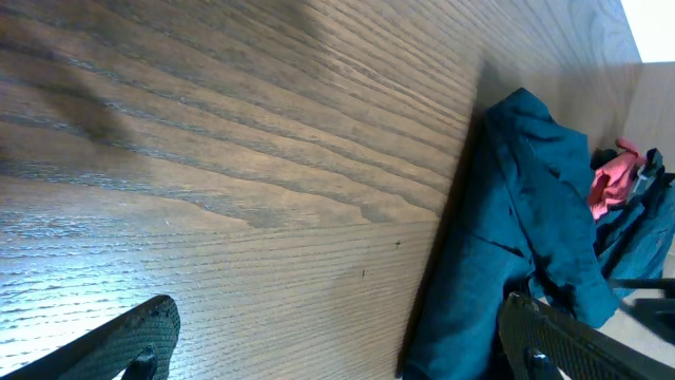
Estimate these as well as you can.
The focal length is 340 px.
Align with the navy cloth at <523, 232>: left or right?
right
How far does the hand have to reach forward to get level with the navy cloth at <523, 232>, in cm? Digits only.
17.8
